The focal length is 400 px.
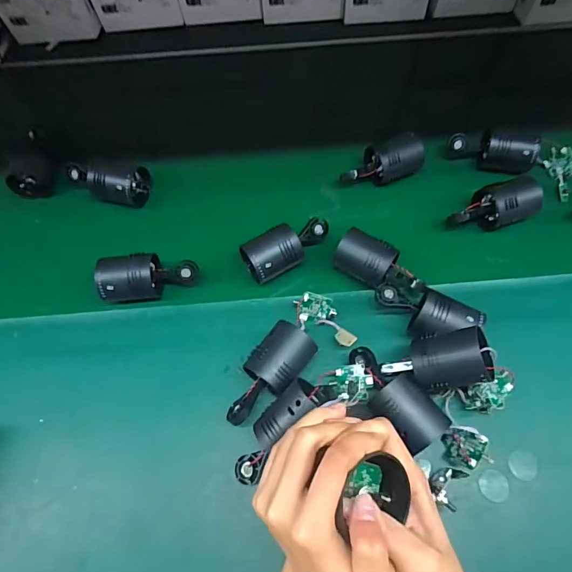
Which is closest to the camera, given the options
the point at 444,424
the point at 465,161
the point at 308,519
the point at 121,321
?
the point at 308,519

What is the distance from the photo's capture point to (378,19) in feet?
2.54

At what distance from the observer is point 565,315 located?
49.0 centimetres

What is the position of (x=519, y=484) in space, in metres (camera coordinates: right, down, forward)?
(0.235, 0.199, 0.403)

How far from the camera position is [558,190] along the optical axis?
57.2 cm

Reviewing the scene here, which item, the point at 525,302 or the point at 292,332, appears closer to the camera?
the point at 292,332

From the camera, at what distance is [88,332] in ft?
1.59

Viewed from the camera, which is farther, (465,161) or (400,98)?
(400,98)

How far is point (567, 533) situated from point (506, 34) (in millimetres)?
864

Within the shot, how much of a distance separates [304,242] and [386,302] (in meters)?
0.14

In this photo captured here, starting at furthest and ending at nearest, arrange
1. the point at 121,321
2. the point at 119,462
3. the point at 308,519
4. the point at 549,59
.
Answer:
the point at 549,59 > the point at 121,321 > the point at 119,462 > the point at 308,519

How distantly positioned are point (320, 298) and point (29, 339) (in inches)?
13.91

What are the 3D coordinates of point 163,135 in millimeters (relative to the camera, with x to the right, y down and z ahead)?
(-303, -373, 1008)

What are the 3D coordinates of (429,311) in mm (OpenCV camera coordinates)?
(153, 27, 430)

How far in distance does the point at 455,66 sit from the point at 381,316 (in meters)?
0.67

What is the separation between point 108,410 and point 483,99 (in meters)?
0.94

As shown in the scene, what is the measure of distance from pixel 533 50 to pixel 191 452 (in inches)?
38.16

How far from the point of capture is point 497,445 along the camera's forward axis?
0.41 m

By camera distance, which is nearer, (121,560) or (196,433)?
(121,560)

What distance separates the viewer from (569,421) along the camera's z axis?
0.43 metres

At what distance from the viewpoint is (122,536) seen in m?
0.41

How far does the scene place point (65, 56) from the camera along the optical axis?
2.702ft

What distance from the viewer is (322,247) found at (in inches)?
23.12
